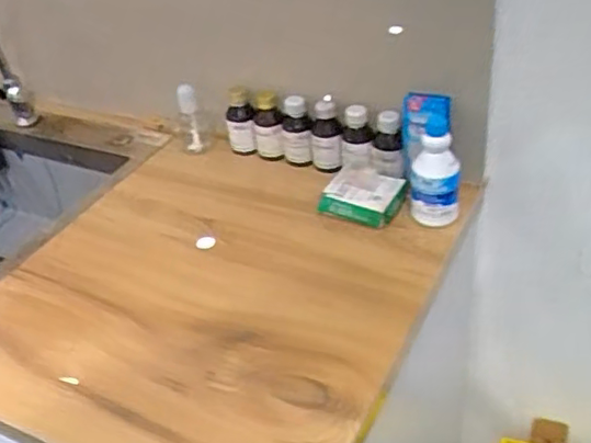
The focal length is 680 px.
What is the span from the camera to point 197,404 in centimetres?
67.8

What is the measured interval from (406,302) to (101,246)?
408mm

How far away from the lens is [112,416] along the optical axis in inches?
26.52

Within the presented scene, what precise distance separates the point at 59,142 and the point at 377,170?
0.549 metres

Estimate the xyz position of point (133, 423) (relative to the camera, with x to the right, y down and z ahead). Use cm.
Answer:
(-15.9, 19.8, 66.5)

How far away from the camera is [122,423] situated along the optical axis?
2.189 ft

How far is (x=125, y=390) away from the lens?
699 millimetres

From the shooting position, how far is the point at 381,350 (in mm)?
705

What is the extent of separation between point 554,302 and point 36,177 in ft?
2.921

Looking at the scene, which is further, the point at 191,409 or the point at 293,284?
the point at 293,284

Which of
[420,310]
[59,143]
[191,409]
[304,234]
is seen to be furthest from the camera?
[59,143]

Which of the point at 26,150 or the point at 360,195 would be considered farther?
the point at 26,150

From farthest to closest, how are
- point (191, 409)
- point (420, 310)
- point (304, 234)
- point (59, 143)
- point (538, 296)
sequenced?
point (59, 143)
point (538, 296)
point (304, 234)
point (420, 310)
point (191, 409)

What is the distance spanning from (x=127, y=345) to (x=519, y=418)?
740 mm

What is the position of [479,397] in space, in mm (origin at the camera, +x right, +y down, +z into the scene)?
(315, 301, 1149)

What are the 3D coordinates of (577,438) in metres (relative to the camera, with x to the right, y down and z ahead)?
(0.479, 0.368, 1.141)

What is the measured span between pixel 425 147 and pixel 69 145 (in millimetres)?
609

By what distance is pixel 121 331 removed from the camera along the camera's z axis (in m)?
0.768

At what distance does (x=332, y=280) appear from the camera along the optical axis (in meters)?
0.804

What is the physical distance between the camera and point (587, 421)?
44.06 inches

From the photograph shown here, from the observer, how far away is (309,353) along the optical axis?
0.706 m

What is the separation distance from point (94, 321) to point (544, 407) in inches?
30.03

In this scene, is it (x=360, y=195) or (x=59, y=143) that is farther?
(x=59, y=143)
